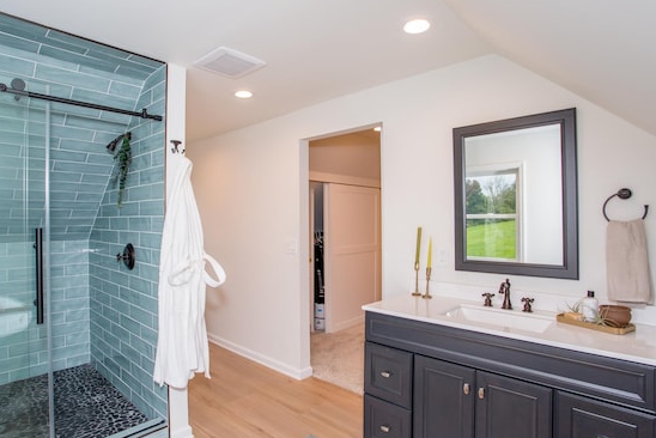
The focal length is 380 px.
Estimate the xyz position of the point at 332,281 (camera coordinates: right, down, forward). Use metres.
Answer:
(0.04, 0.80, 4.88)

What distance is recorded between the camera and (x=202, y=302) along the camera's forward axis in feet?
8.03

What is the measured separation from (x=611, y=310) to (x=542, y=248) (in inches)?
17.7

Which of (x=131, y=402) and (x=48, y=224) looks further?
(x=131, y=402)

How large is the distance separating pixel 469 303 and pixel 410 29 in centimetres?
165

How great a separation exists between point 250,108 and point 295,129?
1.46 ft

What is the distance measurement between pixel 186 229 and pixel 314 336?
9.25 feet

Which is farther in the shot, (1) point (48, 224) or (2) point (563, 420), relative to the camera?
(1) point (48, 224)

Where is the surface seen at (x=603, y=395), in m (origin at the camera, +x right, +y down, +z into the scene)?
(1.09, 0.70, 1.56)

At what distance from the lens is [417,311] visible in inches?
86.5

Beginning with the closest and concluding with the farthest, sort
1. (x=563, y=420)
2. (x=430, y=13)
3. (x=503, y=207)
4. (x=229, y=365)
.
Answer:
(x=563, y=420) → (x=430, y=13) → (x=503, y=207) → (x=229, y=365)

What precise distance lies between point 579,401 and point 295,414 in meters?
1.93

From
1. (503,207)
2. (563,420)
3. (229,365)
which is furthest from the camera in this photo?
(229,365)

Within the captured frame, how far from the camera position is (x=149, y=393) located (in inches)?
101

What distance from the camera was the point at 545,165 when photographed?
2.24m

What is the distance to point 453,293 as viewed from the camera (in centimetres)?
256

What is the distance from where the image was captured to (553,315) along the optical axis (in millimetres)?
2123

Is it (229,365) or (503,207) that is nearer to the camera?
(503,207)

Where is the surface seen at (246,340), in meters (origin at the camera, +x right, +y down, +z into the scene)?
(-0.89, 1.31, 4.09)

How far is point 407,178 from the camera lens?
2808 mm

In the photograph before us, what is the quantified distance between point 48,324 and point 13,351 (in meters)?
0.41

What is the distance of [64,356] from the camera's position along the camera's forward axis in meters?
3.39

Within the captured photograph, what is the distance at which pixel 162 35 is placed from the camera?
2.12 meters
